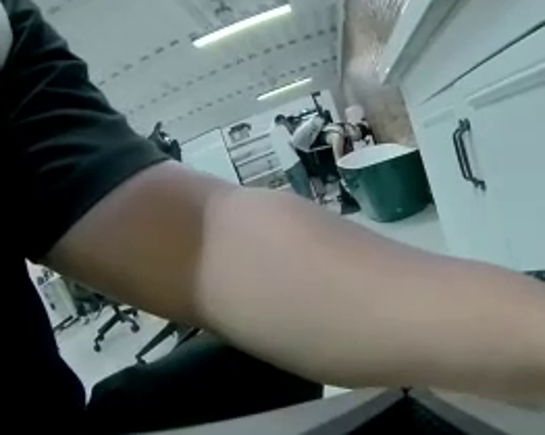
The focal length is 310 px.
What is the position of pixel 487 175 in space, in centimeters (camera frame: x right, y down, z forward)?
(33.6, -7.4, 42.0)

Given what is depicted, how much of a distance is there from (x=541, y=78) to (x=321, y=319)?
0.309 metres

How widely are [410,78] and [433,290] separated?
68.7 cm

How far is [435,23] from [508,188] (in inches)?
11.34

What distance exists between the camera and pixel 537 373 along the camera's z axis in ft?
0.302

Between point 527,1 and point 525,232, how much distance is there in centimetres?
31.0

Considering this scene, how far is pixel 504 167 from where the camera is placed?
0.358 metres

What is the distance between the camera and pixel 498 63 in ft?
0.947

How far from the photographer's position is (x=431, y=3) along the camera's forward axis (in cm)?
34.4

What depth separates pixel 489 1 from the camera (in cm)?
25.9

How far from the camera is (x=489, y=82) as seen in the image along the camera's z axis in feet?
1.060

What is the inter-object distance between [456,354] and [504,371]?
2.4cm

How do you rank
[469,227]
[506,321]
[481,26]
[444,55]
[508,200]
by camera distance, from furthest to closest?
[469,227] > [444,55] > [508,200] > [481,26] > [506,321]

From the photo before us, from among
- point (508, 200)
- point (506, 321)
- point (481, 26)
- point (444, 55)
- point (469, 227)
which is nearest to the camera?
point (506, 321)

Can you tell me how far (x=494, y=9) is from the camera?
258 millimetres

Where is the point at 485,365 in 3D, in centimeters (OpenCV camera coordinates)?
(8.8, 6.7, 10.7)

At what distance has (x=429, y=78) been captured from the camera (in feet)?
1.776

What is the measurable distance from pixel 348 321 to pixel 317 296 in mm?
21

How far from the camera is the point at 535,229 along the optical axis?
0.315m

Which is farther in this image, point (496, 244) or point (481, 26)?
point (496, 244)

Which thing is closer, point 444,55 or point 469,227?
point 444,55

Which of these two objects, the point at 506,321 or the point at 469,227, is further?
the point at 469,227

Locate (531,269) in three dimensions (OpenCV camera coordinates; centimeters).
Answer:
(37.6, 7.8, 35.3)
